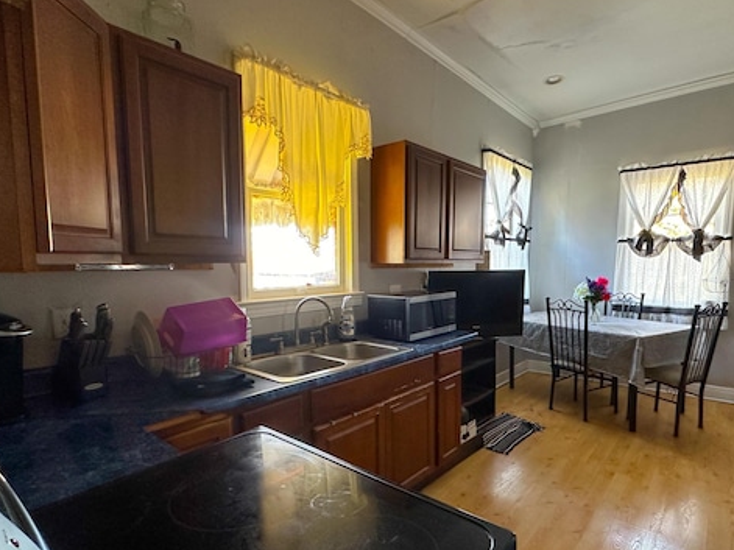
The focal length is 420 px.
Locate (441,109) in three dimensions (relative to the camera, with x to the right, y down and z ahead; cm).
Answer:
(64, -136, 355)

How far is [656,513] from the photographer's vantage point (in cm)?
205

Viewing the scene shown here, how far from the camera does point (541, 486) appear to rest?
235cm

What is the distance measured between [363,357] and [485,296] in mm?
1301

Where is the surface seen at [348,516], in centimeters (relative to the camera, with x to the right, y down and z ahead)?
(-3, 47, 77)

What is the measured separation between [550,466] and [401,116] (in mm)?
2678

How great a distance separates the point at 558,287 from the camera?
15.5ft

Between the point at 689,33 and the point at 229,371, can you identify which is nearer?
the point at 229,371

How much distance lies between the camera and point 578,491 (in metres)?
2.29

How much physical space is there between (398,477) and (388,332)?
85cm

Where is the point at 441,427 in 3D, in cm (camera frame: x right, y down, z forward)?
(47, 96, 250)

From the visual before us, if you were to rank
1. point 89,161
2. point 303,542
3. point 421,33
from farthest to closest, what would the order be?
1. point 421,33
2. point 89,161
3. point 303,542

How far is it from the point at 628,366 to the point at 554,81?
2.67 metres

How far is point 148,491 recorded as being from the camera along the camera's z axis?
2.94 feet

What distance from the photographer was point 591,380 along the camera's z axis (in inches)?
163

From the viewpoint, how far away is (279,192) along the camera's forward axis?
2.32m

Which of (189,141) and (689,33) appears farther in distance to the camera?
(689,33)

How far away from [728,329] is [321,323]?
3825 mm

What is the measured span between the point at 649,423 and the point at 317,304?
9.49 ft

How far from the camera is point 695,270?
372 cm

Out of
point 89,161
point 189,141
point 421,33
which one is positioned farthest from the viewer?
point 421,33

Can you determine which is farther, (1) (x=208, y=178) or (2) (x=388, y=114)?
(2) (x=388, y=114)

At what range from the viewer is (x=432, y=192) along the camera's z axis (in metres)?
2.94
